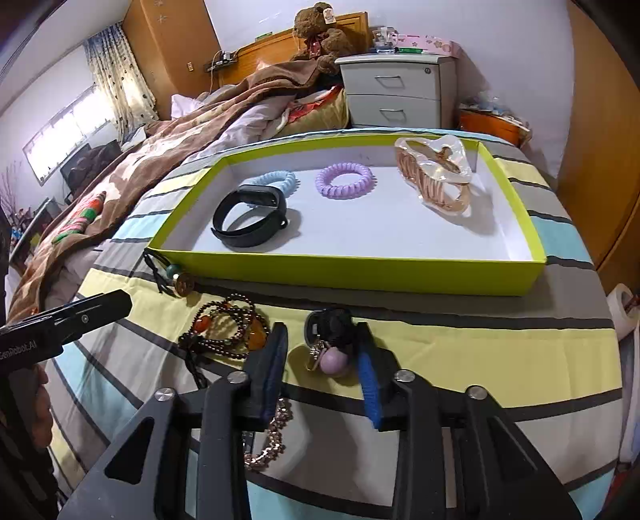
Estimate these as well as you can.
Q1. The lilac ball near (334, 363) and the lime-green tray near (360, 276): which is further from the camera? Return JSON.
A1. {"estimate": "lime-green tray"}

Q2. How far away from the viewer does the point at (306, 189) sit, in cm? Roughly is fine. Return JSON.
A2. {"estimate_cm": 22}

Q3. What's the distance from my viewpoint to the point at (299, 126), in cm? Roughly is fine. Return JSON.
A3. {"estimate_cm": 78}

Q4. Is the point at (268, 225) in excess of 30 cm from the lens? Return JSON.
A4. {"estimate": false}

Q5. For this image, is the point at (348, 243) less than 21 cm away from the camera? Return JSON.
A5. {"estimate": true}

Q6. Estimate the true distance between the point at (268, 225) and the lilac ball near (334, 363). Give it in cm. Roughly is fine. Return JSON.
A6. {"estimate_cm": 11}

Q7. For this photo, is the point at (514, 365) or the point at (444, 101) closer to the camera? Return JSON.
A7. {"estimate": "point at (514, 365)"}

